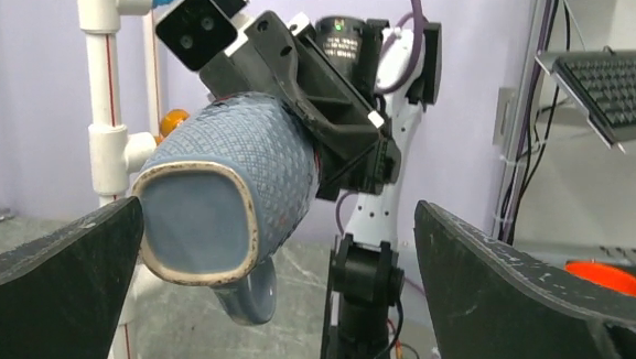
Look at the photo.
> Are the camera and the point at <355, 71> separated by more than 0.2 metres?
Yes
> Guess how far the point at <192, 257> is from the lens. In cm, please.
15.0 centimetres
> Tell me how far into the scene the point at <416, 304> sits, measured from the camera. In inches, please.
29.9 inches
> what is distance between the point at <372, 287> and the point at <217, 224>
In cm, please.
45.4 centimetres
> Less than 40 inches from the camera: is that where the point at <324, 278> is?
Yes
